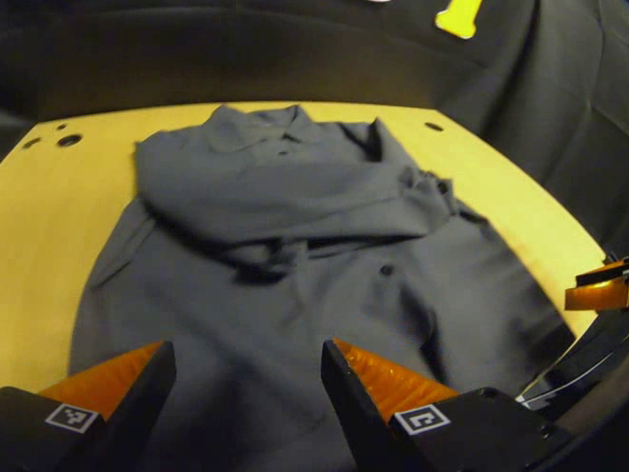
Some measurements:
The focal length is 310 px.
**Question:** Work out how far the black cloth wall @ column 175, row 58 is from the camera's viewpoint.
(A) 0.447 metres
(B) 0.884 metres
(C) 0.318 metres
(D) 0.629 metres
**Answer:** A

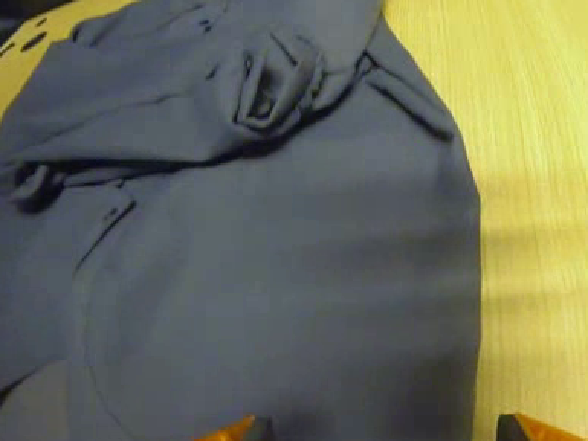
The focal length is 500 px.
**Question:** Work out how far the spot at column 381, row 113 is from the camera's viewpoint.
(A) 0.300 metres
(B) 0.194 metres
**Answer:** A

